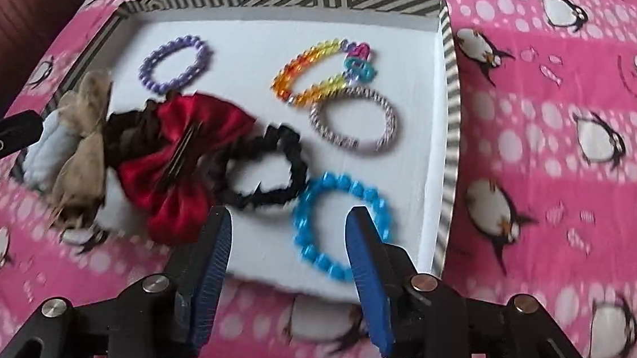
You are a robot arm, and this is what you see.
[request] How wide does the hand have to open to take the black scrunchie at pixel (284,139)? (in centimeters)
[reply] The black scrunchie at pixel (284,139): about 6.0 cm.
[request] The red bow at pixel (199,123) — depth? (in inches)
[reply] Close to 9.1 in.
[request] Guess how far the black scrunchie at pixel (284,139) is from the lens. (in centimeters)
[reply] 22.3 cm, roughly.
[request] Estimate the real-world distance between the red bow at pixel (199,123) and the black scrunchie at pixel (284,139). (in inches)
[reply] 2.3 in
